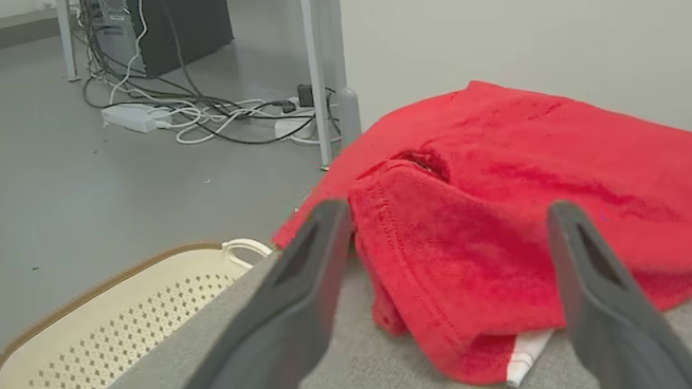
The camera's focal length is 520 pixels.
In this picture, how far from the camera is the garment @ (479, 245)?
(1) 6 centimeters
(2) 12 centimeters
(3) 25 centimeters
3
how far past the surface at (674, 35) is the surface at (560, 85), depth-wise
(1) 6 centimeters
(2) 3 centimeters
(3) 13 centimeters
3
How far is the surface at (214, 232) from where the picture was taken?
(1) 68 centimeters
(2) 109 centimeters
2
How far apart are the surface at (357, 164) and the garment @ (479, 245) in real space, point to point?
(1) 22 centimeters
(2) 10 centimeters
2
